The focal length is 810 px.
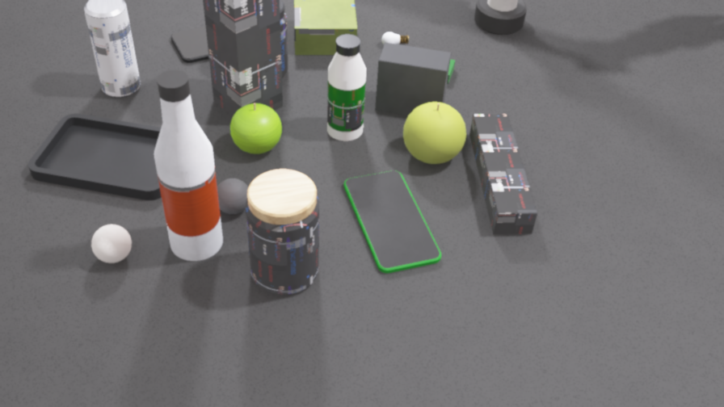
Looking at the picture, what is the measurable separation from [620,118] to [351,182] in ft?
1.355

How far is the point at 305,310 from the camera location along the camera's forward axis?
0.873 m

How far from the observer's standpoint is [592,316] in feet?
2.903

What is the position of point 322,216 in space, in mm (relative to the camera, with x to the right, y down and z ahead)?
(-49, 15, 977)

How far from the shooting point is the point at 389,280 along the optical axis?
909 millimetres

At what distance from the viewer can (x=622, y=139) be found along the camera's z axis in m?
1.107

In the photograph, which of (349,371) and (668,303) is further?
(668,303)

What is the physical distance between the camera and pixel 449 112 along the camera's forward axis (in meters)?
1.015

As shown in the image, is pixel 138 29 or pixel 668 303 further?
pixel 138 29

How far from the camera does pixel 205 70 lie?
46.42 inches

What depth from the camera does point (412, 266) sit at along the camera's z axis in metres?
0.919

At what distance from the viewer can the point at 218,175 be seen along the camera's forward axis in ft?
3.346

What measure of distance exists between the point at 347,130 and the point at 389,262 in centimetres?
22.8

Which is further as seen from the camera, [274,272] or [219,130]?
[219,130]

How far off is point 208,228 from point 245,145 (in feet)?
0.546

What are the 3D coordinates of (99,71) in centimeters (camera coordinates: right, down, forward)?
(-35.8, -18.0, 109.9)

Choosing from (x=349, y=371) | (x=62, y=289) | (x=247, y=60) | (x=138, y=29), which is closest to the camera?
(x=349, y=371)

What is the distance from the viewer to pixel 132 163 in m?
1.025

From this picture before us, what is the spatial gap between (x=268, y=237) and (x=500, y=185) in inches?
12.25

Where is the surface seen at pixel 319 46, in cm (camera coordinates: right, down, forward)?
(-6.4, -23.6, 120.8)

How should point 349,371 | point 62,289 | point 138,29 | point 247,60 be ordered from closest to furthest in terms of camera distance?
point 349,371
point 62,289
point 247,60
point 138,29

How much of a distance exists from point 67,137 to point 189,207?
0.973 ft

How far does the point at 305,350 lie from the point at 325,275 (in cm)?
10.3
